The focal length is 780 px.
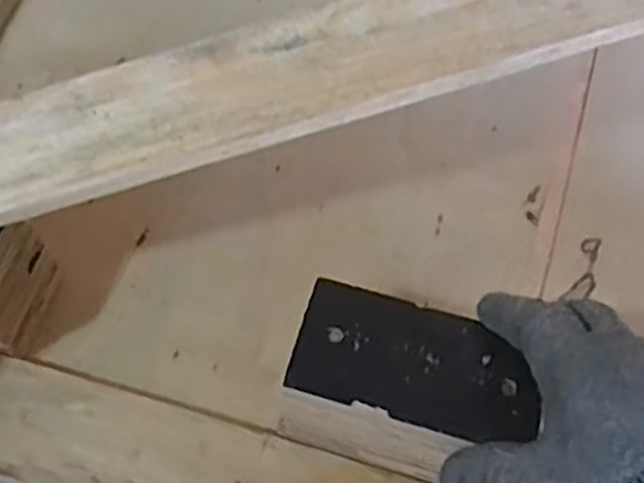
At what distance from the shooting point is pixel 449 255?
48.5cm

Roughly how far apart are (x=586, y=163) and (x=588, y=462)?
0.903ft

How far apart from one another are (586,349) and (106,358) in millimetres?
266

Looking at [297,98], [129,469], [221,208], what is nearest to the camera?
[297,98]

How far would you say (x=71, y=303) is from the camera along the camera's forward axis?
0.466 m

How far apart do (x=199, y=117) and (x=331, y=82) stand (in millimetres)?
64

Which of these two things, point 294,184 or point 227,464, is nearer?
point 227,464

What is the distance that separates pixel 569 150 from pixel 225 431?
288 mm

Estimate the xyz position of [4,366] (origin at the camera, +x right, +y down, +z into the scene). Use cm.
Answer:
(-17.6, 6.9, 42.9)

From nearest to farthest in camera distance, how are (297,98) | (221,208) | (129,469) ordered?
(297,98) < (129,469) < (221,208)

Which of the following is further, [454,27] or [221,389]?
[221,389]

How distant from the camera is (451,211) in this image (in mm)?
499

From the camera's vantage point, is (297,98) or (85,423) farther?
(85,423)

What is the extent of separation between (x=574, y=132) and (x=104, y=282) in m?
0.321

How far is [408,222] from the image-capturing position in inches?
19.45

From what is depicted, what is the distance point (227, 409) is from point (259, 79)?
0.186 metres

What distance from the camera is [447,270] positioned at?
48.0 centimetres

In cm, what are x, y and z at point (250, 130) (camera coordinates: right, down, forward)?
(-3.3, -5.1, 36.3)

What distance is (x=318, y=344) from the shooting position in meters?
0.366

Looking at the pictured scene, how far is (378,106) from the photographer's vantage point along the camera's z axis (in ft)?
1.205

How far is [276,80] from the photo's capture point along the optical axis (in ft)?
1.211

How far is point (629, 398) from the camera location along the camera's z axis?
292 mm

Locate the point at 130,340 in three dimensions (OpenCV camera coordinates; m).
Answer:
(-0.111, 0.058, 0.450)
